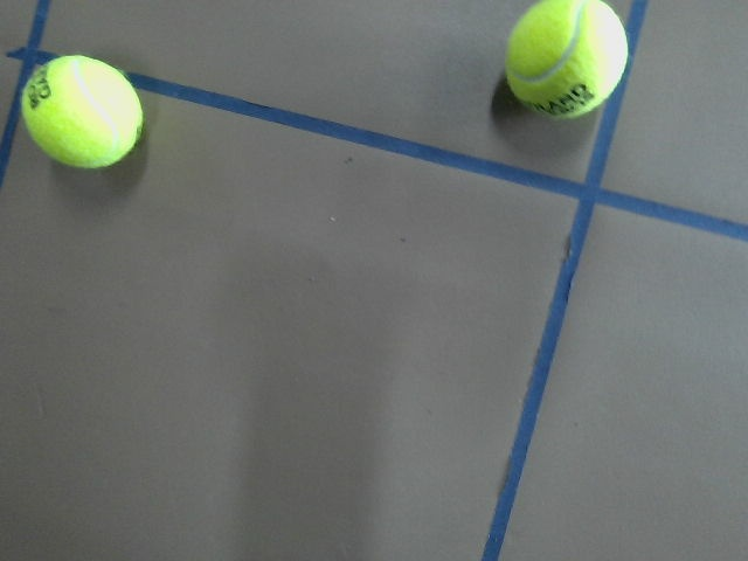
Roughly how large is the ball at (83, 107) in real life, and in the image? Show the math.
Actual size ≈ 6.7 cm
Edge pixels: (57, 160), (106, 63)
Size in the image = √((106 - 57)² + (160 - 63)²) = 109 px
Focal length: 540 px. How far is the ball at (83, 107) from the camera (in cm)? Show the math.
Depth = focal length · actual size / size in the image = 540 · 6.7 / 109 = 33.2 cm
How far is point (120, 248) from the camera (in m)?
0.38
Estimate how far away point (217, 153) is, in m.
0.37
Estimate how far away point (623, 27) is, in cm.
35.3
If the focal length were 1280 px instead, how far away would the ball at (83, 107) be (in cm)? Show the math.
Depth = focal length · actual size / size in the image = 1280 · 6.7 / 109 = 78.7 cm
